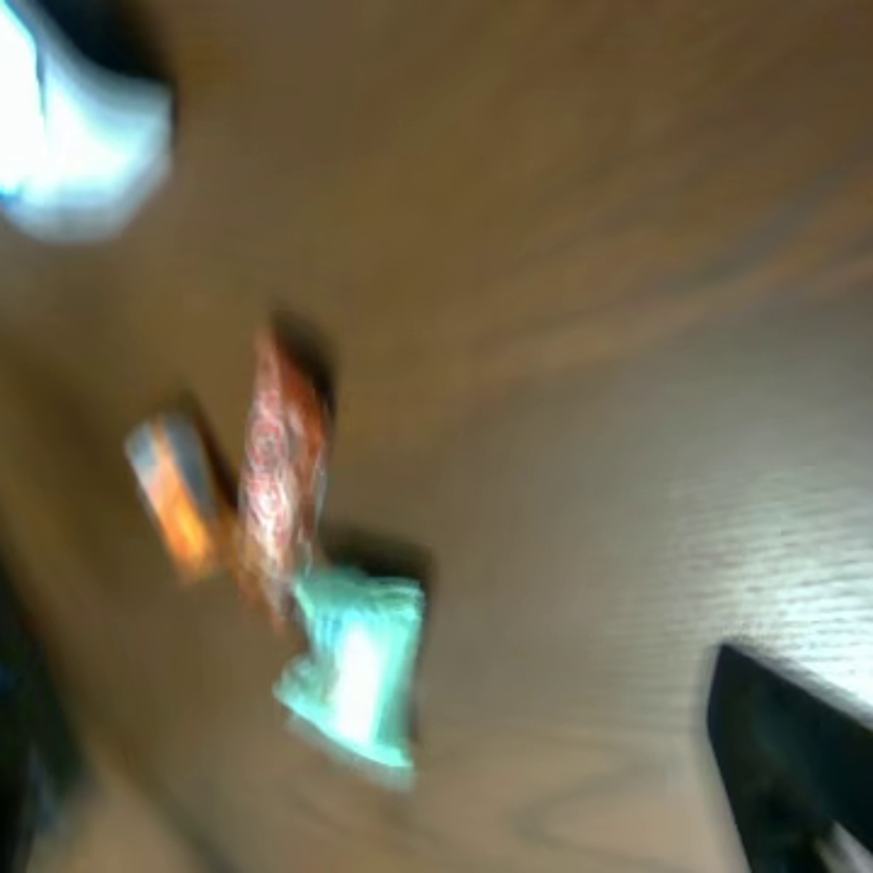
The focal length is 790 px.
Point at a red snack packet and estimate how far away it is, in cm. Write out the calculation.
Position in the image: (292, 415)
Opposite edges: (244, 474), (323, 483)
Apparent size = √((323 − 244)² + (483 − 474)²) = 80 px
Real size ≈ 4.3 cm
Depth = focal length × real size / apparent size = 790 × 4.3 / 80 = 42.5 cm
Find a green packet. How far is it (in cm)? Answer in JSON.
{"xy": [345, 687], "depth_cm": 41.0}
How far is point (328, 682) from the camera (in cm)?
42.3
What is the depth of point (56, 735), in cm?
73.2
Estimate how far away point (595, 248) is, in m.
0.29
